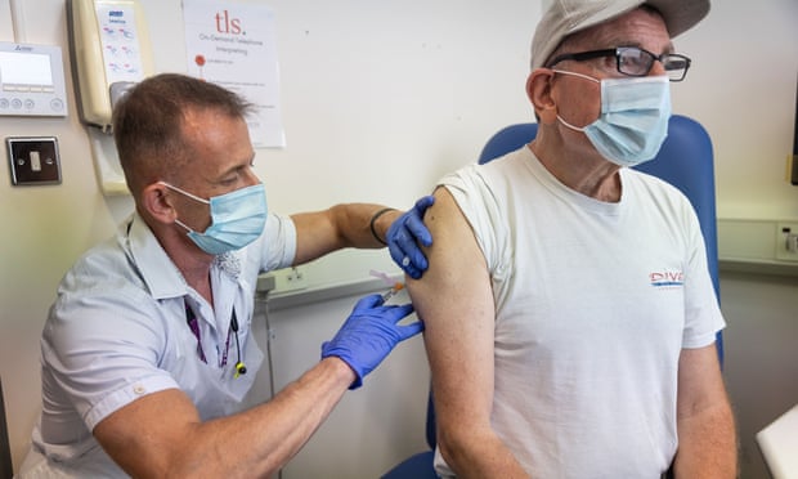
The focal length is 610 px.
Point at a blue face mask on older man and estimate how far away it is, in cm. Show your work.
Pixel: (628, 119)
Edge pixels: (601, 155), (660, 76)
Size in pixels = √((660 − 601)² + (155 − 76)²) = 99 px
Actual size ≈ 12.4 cm
Distance = focal length × actual size / size in pixels = 610 × 12.4 / 99 = 76.4 cm
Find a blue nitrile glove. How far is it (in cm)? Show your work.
Pixel: (370, 335)
Edge pixels: (322, 358), (411, 304)
Size in pixels = √((411 − 322)² + (358 − 304)²) = 104 px
Actual size ≈ 14.5 cm
Distance = focal length × actual size / size in pixels = 610 × 14.5 / 104 = 85.0 cm
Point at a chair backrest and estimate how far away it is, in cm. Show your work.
Pixel: (667, 166)
Edge pixels: (505, 128), (713, 197)
Size in pixels = √((713 − 505)² + (197 − 128)²) = 219 px
Actual size ≈ 37.1 cm
Distance = focal length × actual size / size in pixels = 610 × 37.1 / 219 = 103.3 cm
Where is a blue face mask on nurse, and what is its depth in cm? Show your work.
Pixel: (229, 219)
Edge pixels: (187, 231), (267, 207)
Size in pixels = √((267 − 187)² + (231 − 207)²) = 84 px
Actual size ≈ 12.1 cm
Distance = focal length × actual size / size in pixels = 610 × 12.1 / 84 = 87.9 cm
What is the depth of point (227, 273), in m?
0.970
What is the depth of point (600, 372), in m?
0.757
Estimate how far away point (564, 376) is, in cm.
75.2
